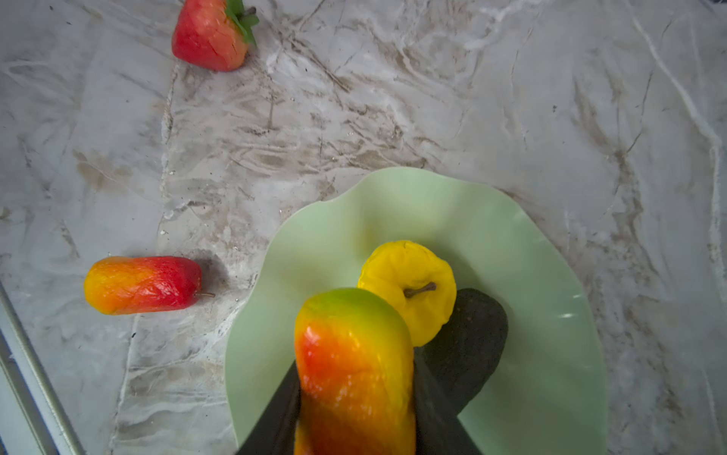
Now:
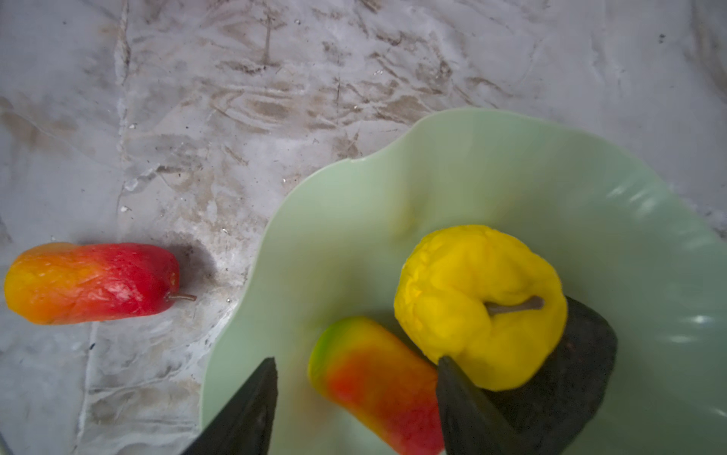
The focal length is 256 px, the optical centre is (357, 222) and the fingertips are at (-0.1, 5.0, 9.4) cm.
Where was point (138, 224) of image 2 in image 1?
[172, 243]
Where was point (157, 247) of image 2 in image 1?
[188, 259]
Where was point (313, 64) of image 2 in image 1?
[303, 128]
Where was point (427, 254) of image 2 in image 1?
[368, 258]
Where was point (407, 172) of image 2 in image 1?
[358, 207]
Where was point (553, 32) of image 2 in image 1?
[476, 104]
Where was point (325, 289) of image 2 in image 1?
[307, 288]
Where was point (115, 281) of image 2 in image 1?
[161, 281]
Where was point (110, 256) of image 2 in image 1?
[157, 264]
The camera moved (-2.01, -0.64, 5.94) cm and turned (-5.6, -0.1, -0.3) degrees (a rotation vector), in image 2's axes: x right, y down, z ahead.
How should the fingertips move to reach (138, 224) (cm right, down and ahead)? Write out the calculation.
In image 1: (172, 243)
Lens distortion: small
Without the rotation = (172, 243) rotated by (5.6, 0.1, 0.3) degrees = (173, 217)
Disparity in x = 173 - 138 = 35 px
Pixels from centre = 173 - 357 = -184 px
Depth = (focal length · move right - pixels from centre · move ahead) / disparity = (256 · (-2.01) - (-184) · 5.94) / 35 = (-514.56 - (-1092.96)) / 35 = 578.4 / 35 = 16.5 cm
Right of the camera = (x - centre x) · depth / focal length = (138 - 357) · 16.5 / 256 = -14.1 cm
Down from the camera = (y - centre y) · depth / focal length = (224 - 222) · 16.5 / 256 = 0.1 cm
Offset = (right, down, depth) - fingertips = (-14.1, 0.1, 16.5) - (-0.1, 5.0, 9.4) = (-14.0, -4.9, 7.1) cm
Between the fingers? no
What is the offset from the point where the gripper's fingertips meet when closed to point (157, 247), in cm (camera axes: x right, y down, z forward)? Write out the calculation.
In image 1: (188, 259)
Lens distortion: small
Without the rotation = (188, 259) rotated by (5.6, 0.1, 0.3) degrees = (190, 233)
Disparity in x = 190 - 157 = 33 px
Pixels from centre = 190 - 357 = -167 px
Depth = (focal length · move right - pixels from centre · move ahead) / disparity = (256 · (-2.01) - (-167) · 5.94) / 33 = (-514.56 - (-991.98)) / 33 = 477.42 / 33 = 14.5 cm
Right of the camera = (x - centre x) · depth / focal length = (157 - 357) · 14.5 / 256 = -11.3 cm
Down from the camera = (y - centre y) · depth / focal length = (247 - 222) · 14.5 / 256 = 1.4 cm
Offset = (right, down, depth) - fingertips = (-11.3, 1.4, 14.5) - (-0.1, 5.0, 9.4) = (-11.2, -3.6, 5.1) cm
Between the fingers? no
